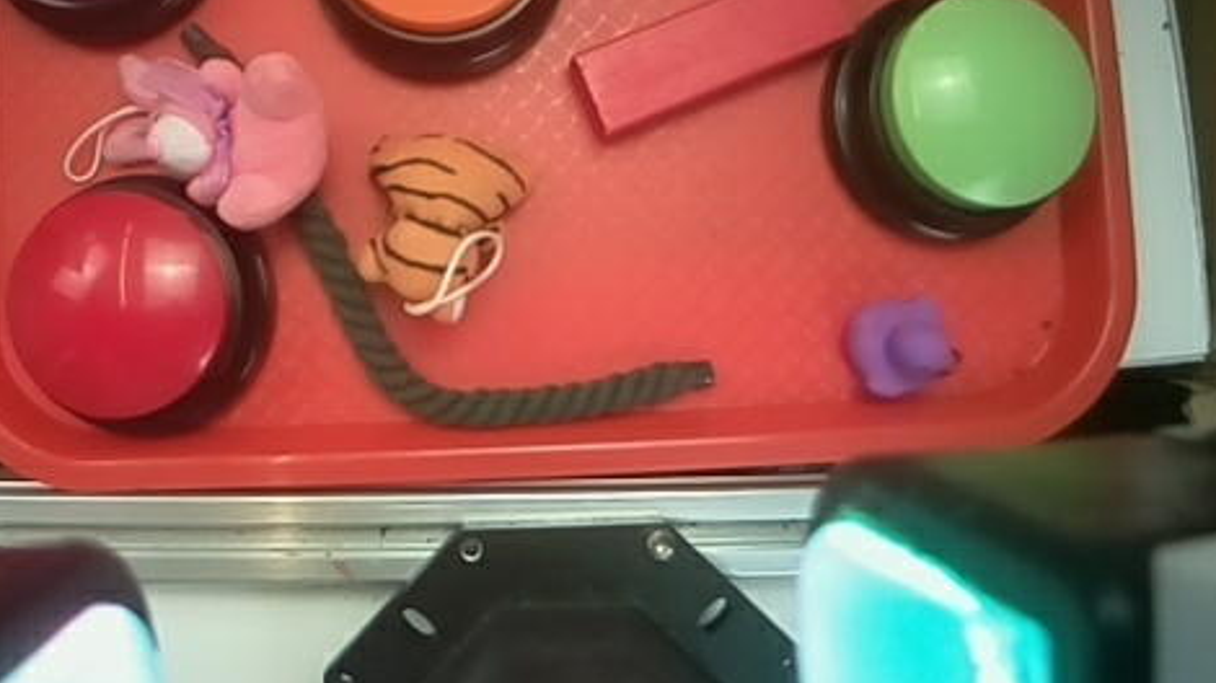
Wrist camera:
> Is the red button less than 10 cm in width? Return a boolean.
true
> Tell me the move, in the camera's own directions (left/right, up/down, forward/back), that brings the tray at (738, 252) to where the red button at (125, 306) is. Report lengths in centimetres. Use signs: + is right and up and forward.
-19.5, -1.8, -4.2
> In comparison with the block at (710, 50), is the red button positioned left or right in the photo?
left
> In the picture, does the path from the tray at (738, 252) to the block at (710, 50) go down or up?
up
